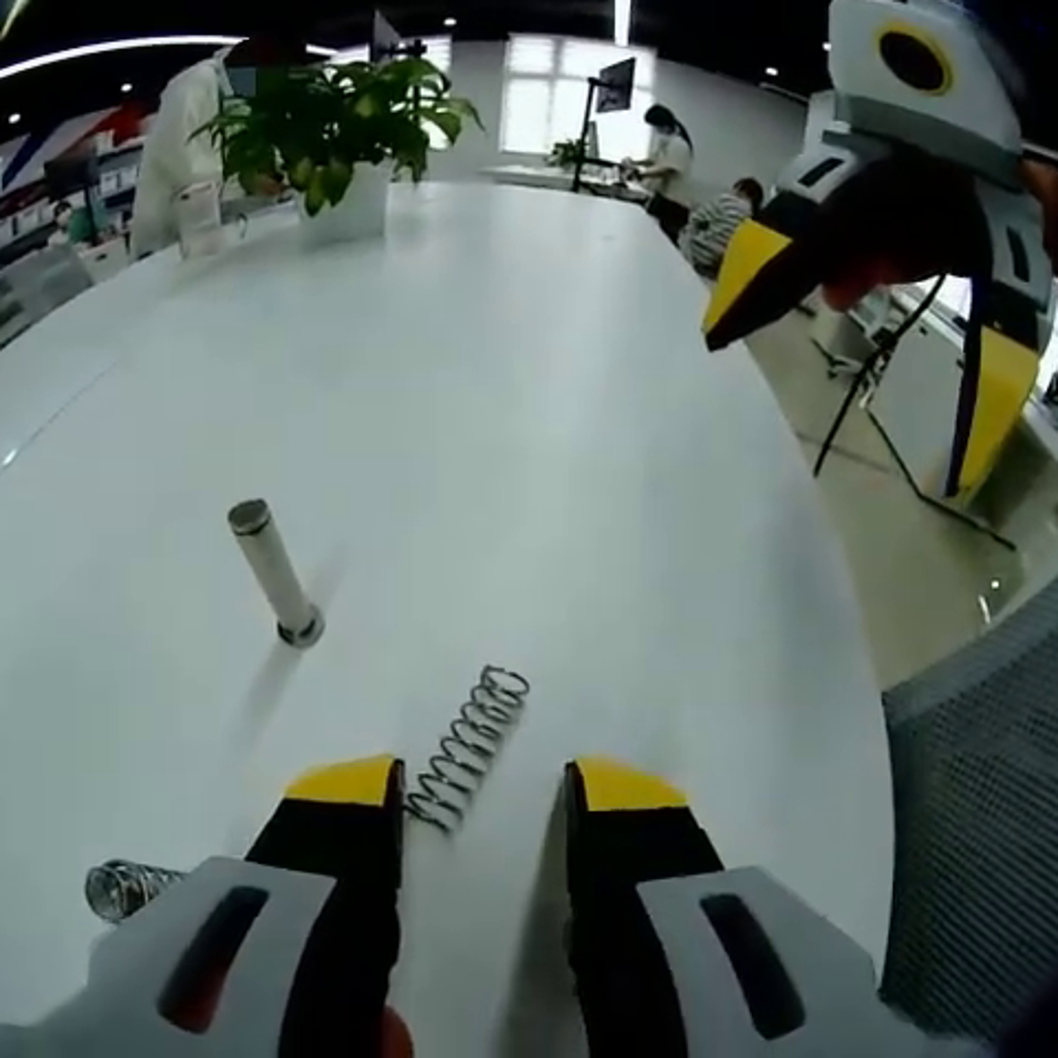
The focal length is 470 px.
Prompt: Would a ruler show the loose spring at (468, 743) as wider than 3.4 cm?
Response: no

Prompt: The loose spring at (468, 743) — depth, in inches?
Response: 5 in

